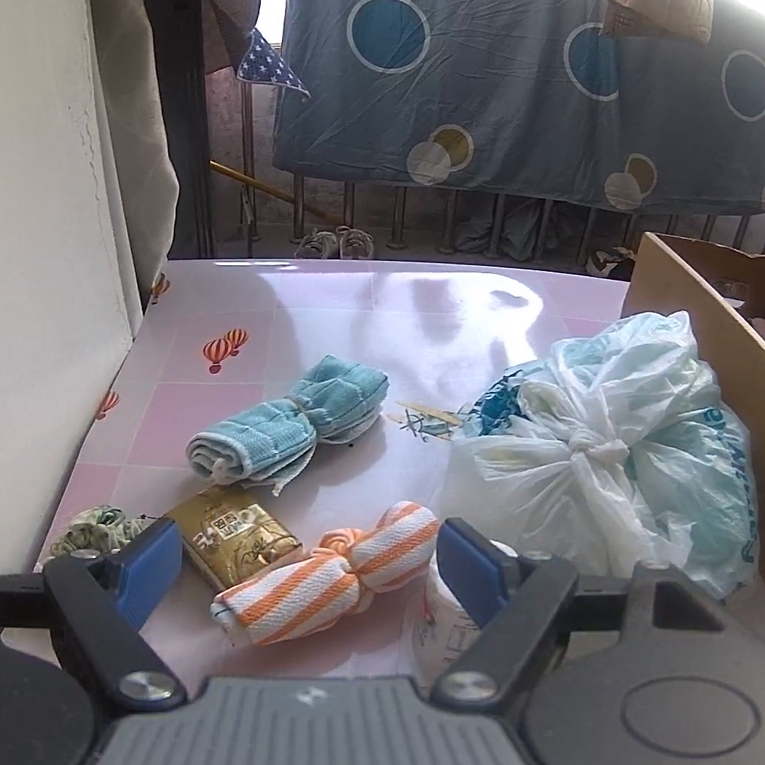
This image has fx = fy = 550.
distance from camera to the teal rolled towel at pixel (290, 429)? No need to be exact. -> about 36cm
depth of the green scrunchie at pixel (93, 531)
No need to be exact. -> about 30cm
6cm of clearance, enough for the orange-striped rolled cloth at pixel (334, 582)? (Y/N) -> Y
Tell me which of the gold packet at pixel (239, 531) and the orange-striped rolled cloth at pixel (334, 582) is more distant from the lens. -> the gold packet
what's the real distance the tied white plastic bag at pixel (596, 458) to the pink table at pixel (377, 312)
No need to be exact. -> about 30cm
